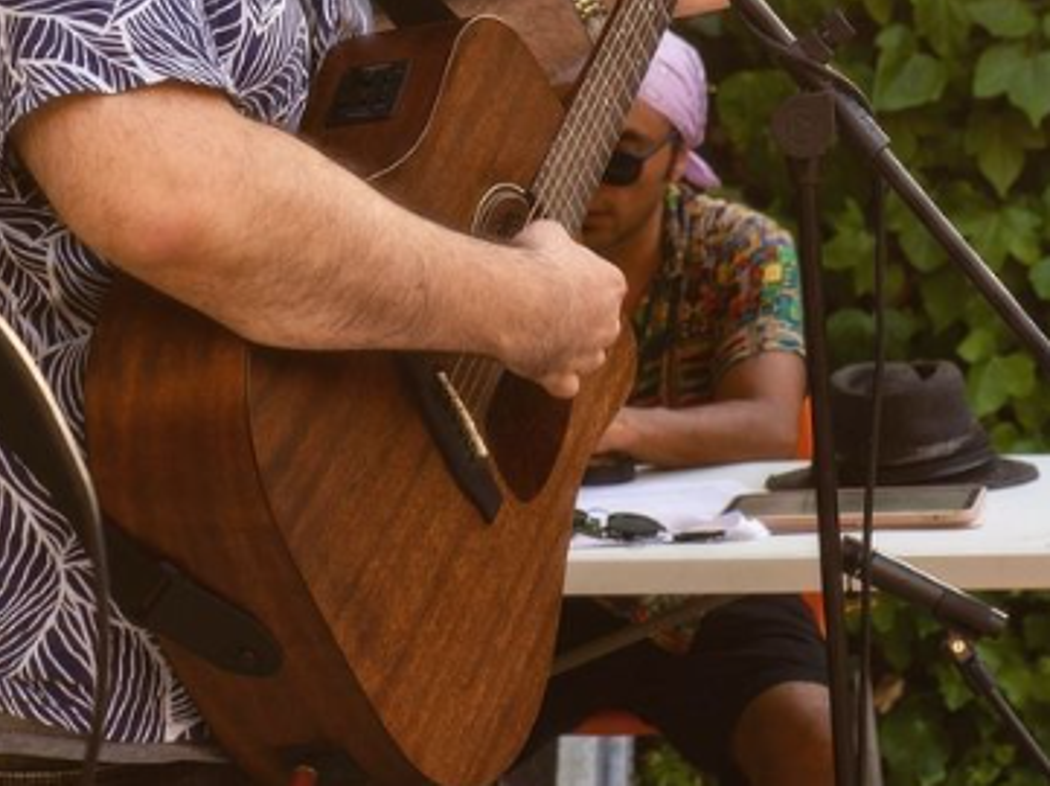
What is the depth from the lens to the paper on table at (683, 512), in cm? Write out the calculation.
Edge pixels: (576, 532), (757, 518)
Actual span across the line of sight ≈ 20.5 cm
Apparent span = sqrt((757 - 576)^2 + (532 - 518)^2) = 182 px
Focal length ≈ 6000 px
Depth = focal length * actual span / apparent span = 6000 * 20.5 / 182 = 675.8 cm
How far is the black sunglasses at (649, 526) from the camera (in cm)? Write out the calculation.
Edge pixels: (572, 526), (725, 531)
Actual span across the line of sight ≈ 16.0 cm
Apparent span = sqrt((725 - 572)^2 + (531 - 526)^2) = 153 px
Depth = focal length * actual span / apparent span = 6000 * 16.0 / 153 = 627.5 cm
